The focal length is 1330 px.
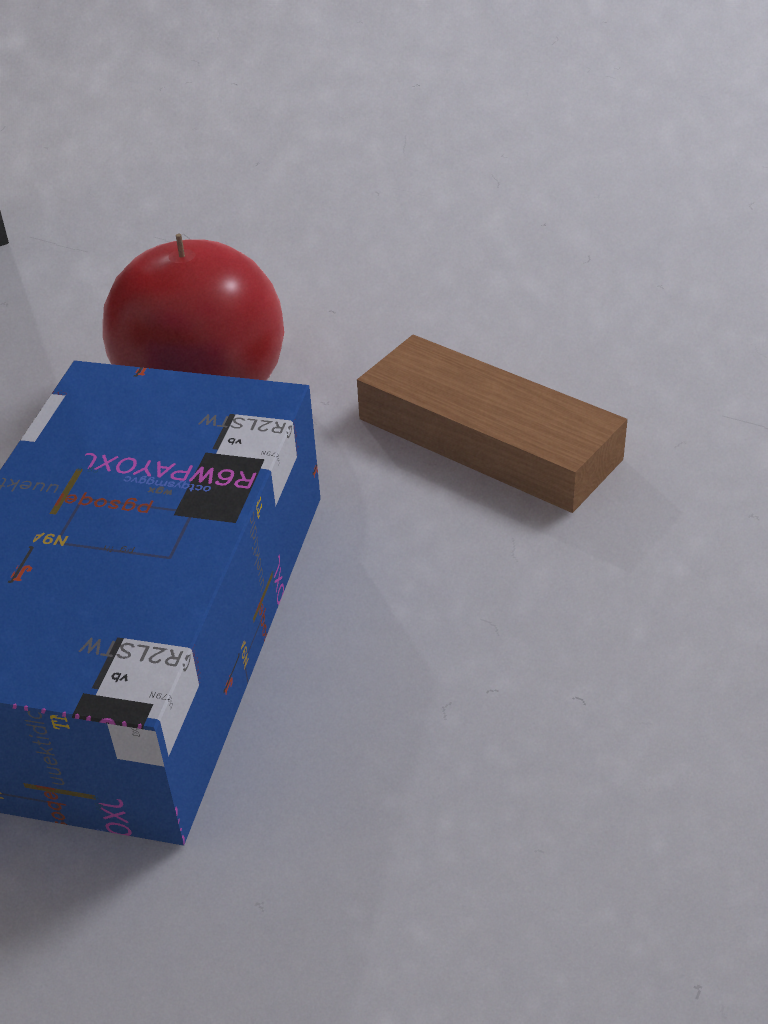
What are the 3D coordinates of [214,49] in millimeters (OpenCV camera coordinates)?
(-117, -318, 915)

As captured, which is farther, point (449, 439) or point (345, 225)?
point (345, 225)

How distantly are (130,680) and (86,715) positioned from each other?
0.018m

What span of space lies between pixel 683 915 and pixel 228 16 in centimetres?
75.6

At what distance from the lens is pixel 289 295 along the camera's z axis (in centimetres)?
68.1

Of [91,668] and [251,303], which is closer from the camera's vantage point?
[91,668]

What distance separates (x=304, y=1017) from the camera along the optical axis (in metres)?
0.392

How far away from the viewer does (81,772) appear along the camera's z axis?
1.382 feet

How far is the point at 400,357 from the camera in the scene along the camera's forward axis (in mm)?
599

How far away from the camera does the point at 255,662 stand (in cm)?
49.4

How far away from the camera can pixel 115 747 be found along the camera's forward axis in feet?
1.337

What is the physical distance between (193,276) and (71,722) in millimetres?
228

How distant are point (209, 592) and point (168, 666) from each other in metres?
0.033

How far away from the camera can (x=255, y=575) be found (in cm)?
48.1

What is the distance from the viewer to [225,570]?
446mm

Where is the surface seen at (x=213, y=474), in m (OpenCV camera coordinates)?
(-0.062, -0.014, 0.483)

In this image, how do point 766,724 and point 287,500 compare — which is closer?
point 766,724
